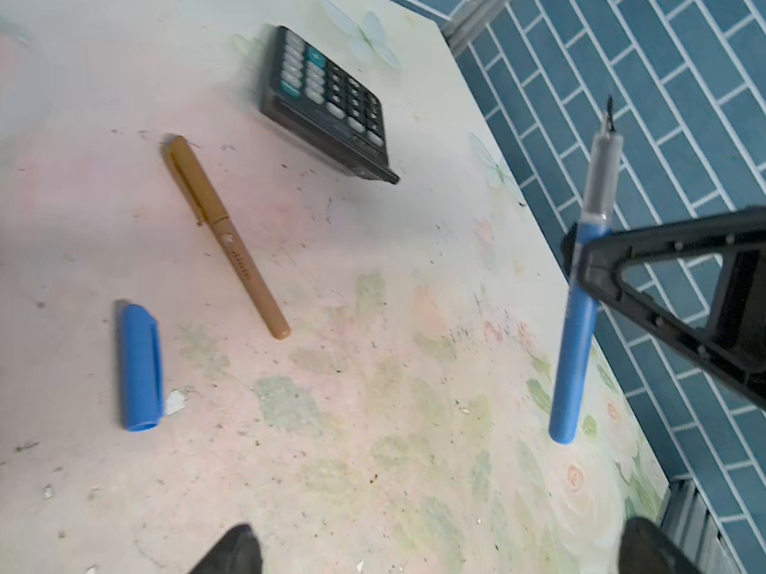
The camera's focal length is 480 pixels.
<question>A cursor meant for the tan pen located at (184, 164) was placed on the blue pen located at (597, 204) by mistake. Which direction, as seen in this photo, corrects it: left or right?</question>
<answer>left</answer>
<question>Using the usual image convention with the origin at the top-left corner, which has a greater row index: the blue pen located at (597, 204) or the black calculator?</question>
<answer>the blue pen</answer>
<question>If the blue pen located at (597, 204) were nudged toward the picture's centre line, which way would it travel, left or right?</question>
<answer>left</answer>
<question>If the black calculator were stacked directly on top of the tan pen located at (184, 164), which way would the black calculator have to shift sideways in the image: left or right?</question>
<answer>left</answer>
